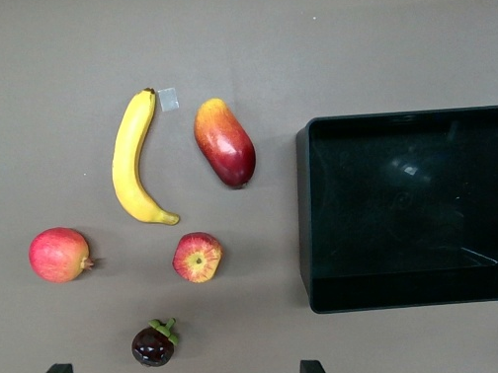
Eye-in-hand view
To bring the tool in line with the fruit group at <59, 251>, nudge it left.
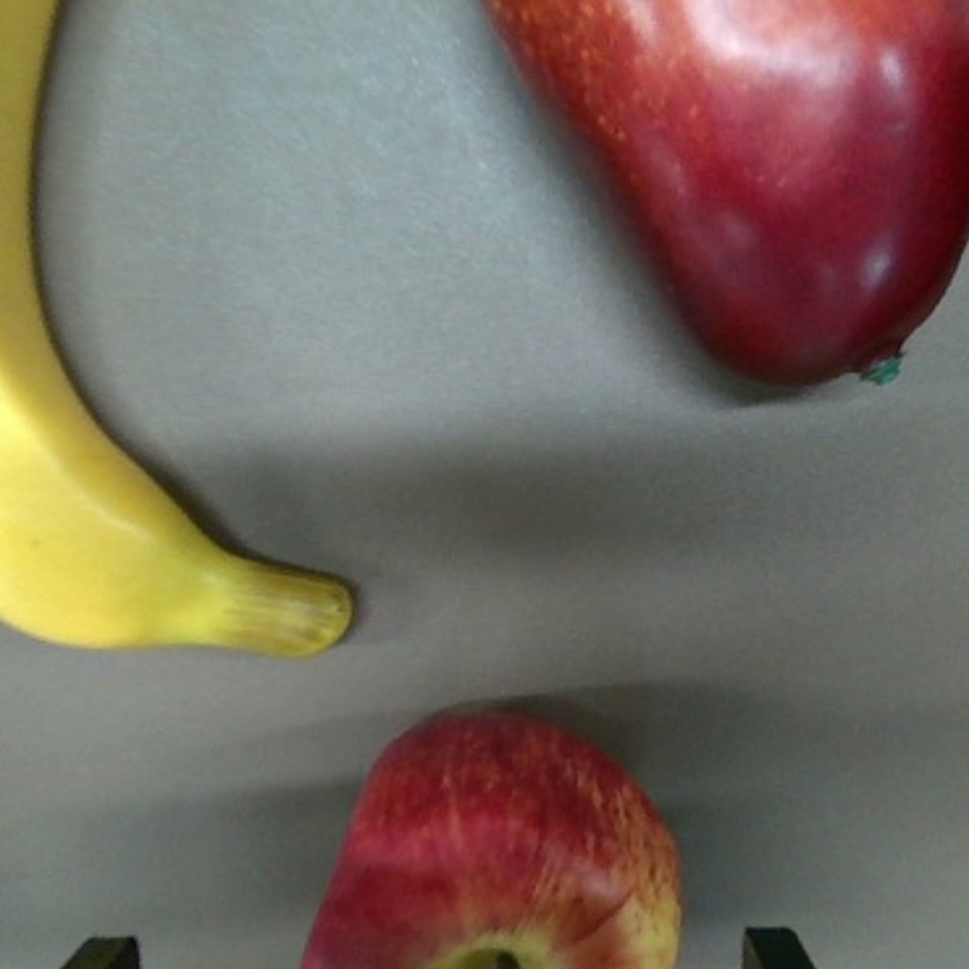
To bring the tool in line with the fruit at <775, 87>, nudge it right.
